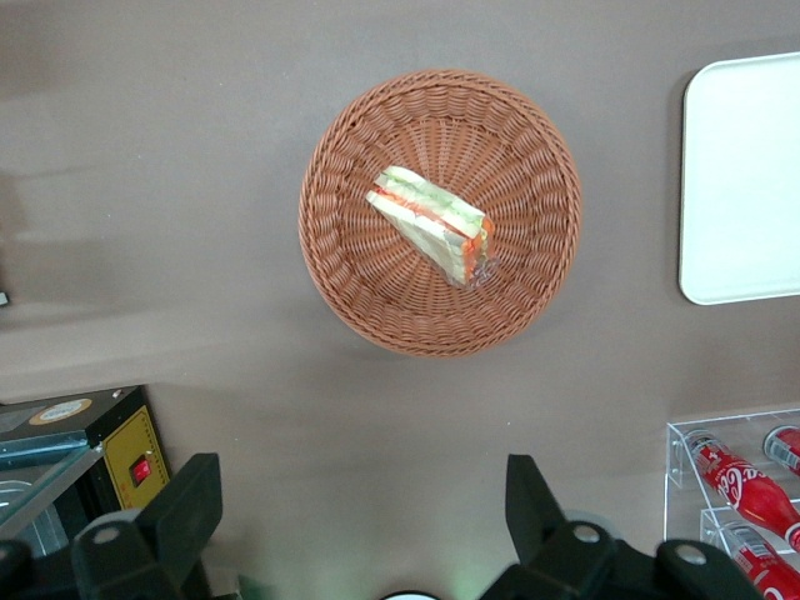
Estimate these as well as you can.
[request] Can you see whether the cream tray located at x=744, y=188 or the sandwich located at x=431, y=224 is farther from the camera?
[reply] the cream tray
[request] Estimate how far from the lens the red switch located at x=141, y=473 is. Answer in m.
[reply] approx. 0.559 metres
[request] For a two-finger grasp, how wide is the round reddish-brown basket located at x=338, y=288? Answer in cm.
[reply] approx. 29.0 centimetres
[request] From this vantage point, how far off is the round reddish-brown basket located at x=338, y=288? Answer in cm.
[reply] approx. 52.8 centimetres
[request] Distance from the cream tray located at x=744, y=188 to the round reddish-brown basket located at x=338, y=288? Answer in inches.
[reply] approx. 18.6 inches
